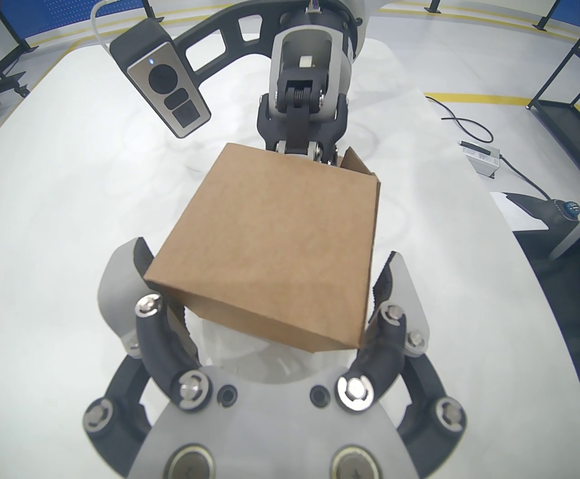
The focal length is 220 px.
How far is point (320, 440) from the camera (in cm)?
4.9
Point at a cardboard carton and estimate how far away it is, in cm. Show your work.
Location: (268, 251)
Opposite edges: (170, 233), (371, 254)
Span in the image = √((371 − 170)² + (254 − 233)²) = 202 px
True span ≈ 8.2 cm
Distance = focal length × true span / span in the image = 220 × 8.2 / 202 = 8.9 cm
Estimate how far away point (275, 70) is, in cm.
11.6
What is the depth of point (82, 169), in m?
0.214
